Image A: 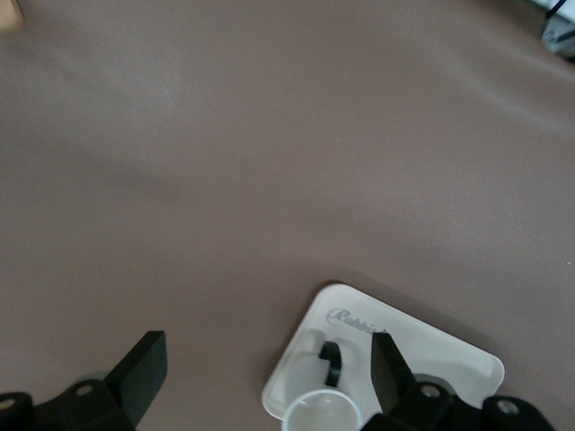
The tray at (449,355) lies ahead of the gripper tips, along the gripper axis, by 32.5 centimeters.
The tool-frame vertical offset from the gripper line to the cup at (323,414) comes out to 23.3 centimeters down.
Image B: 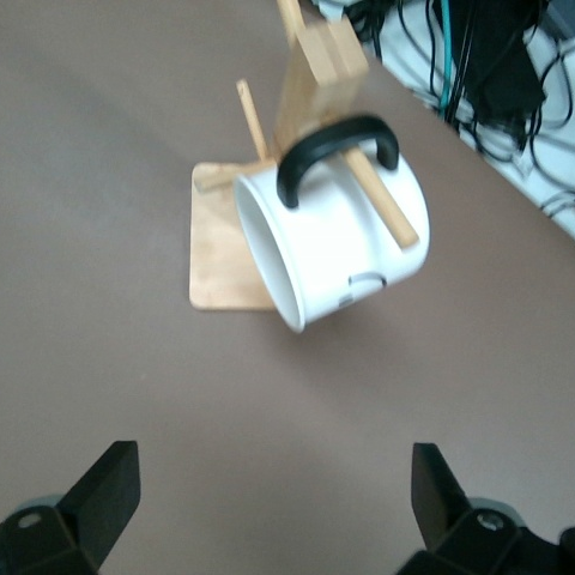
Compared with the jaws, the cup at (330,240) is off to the right.
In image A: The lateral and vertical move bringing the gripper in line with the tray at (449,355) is 24.1 centimeters to the right and 16.4 centimeters down.
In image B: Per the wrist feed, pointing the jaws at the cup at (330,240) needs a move up.
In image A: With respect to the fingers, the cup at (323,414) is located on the right.
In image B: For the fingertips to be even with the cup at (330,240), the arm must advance 7.8 centimeters.
